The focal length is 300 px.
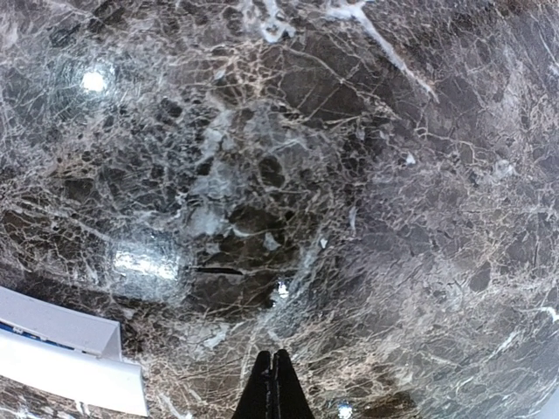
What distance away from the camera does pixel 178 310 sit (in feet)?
0.357

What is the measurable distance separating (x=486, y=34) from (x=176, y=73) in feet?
0.419

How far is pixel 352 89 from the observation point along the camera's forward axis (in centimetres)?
9.3

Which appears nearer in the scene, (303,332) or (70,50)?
(70,50)

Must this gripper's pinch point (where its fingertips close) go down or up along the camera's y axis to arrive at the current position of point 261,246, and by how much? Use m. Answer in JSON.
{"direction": "up", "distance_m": 0.039}

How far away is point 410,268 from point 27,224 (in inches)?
6.25

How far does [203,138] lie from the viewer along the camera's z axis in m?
0.093

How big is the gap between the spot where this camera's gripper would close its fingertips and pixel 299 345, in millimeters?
29

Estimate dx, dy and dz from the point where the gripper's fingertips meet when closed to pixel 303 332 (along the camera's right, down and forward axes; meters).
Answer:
(0.013, -0.001, 0.024)

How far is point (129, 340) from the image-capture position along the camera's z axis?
11.1cm

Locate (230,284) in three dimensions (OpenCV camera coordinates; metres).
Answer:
(-0.015, 0.027, 0.108)

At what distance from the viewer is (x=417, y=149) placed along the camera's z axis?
10.1cm

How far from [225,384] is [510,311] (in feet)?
0.555

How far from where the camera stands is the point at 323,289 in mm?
113

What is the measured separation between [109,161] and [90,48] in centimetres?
4.1

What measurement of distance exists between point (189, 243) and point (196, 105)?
4.7 cm

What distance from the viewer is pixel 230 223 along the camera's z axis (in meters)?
0.101

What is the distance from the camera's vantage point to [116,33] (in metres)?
0.079

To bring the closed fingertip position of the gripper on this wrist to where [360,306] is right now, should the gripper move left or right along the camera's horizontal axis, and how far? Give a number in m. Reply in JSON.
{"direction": "right", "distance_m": 0.037}

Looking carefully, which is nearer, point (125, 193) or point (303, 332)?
point (125, 193)

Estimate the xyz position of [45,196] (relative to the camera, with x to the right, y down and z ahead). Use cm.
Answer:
(-8.5, -0.5, 9.1)

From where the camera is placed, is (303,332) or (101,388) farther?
(303,332)

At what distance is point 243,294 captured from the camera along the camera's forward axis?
11.0cm

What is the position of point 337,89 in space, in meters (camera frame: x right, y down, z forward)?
(0.022, -0.040, 0.093)

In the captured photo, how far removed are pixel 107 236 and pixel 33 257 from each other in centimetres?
4.0
